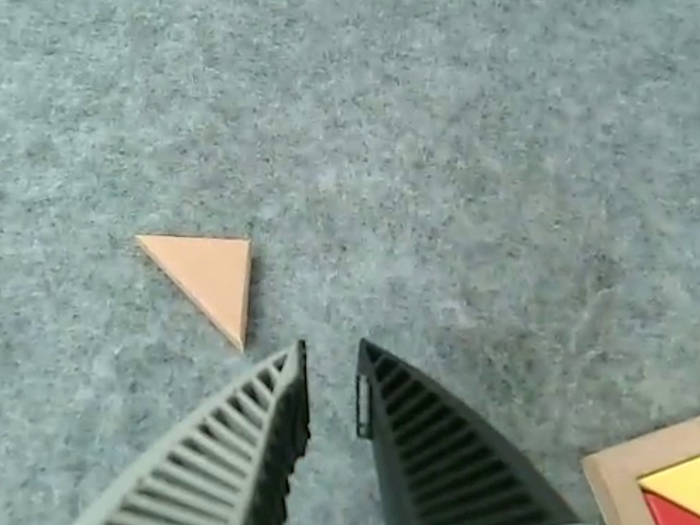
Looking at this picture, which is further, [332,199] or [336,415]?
[332,199]

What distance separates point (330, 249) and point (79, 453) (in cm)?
9.1

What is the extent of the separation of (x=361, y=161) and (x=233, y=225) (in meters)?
0.047

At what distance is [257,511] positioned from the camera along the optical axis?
3.47 inches

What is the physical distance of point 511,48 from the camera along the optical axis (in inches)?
9.06

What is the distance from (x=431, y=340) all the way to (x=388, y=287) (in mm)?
21

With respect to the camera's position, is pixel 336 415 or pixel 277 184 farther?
pixel 277 184

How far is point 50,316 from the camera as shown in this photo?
0.190 metres

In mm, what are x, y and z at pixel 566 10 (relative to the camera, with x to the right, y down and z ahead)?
(81, -94, 239)

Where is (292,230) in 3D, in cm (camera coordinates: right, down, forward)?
(-1.8, -1.0, 20.2)

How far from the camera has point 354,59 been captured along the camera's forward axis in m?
0.227

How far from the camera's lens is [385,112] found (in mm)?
219

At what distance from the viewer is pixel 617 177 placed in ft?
0.682

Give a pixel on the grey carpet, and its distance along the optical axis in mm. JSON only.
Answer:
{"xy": [521, 110], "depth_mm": 219}

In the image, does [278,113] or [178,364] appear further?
[278,113]

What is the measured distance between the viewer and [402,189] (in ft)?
0.677

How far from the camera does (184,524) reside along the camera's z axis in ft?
0.273

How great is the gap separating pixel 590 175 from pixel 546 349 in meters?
0.062
